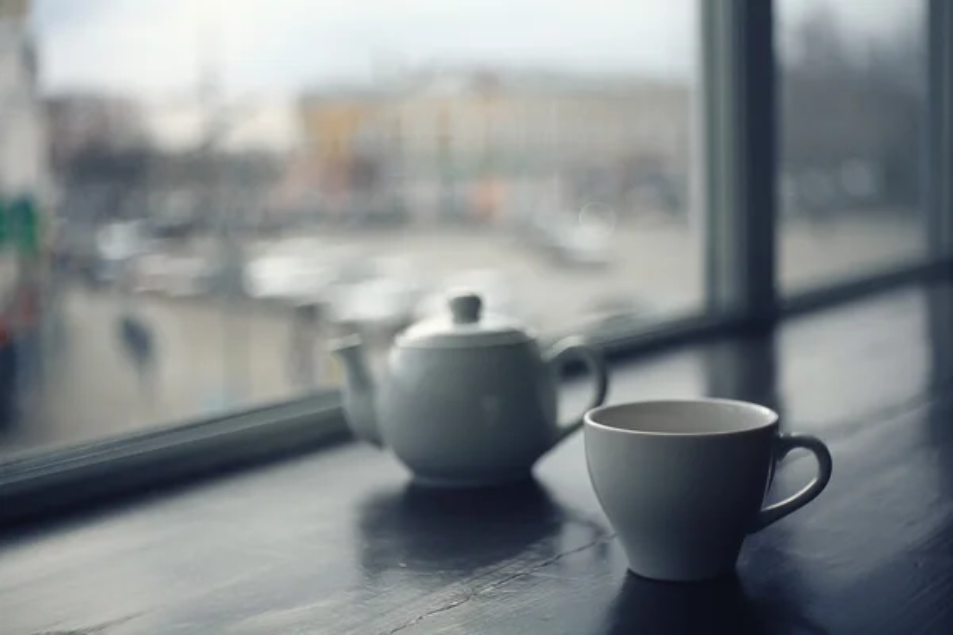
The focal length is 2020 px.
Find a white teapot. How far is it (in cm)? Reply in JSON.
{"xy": [464, 396], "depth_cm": 120.7}
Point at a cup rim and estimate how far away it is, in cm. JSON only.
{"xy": [680, 402], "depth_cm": 108.9}
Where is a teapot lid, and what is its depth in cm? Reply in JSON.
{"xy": [464, 327], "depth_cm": 122.8}
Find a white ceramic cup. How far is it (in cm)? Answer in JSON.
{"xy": [690, 481], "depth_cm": 101.5}
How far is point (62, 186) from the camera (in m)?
1.559
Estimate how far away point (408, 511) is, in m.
1.224
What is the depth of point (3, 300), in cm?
150.9
